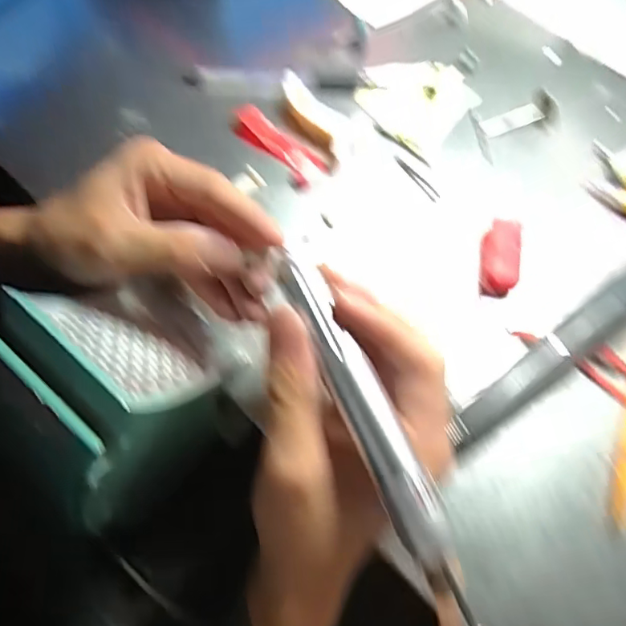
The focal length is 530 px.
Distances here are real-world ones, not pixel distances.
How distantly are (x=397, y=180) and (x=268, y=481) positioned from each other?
222mm

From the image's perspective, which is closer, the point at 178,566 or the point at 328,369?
the point at 328,369

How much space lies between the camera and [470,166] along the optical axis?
0.360 meters

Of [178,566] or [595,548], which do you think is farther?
[178,566]

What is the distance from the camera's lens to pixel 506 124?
0.354m

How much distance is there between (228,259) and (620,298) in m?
0.204

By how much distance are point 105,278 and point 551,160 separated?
29.9cm

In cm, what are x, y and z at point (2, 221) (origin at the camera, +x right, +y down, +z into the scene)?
(-15.6, -4.6, 26.6)

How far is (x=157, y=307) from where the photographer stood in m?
0.279

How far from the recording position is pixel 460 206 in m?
0.373

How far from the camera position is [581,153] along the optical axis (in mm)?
361

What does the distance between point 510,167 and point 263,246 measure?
0.222 meters

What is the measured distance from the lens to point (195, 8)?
43.8cm

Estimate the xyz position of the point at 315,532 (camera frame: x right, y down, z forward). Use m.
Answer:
(0.001, 0.078, 0.189)

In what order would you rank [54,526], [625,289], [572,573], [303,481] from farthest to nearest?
[54,526] > [625,289] > [572,573] > [303,481]

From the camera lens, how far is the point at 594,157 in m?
0.357

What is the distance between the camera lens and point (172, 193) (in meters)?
0.236

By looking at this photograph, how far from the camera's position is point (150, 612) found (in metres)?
0.323

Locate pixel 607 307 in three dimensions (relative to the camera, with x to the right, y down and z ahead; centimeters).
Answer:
(15.3, -0.3, 27.7)

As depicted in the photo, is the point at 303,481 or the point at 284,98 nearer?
the point at 303,481

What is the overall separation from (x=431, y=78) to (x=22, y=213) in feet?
0.869

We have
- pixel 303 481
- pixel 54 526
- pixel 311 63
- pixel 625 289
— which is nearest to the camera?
pixel 303 481

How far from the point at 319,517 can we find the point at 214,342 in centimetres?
11.7
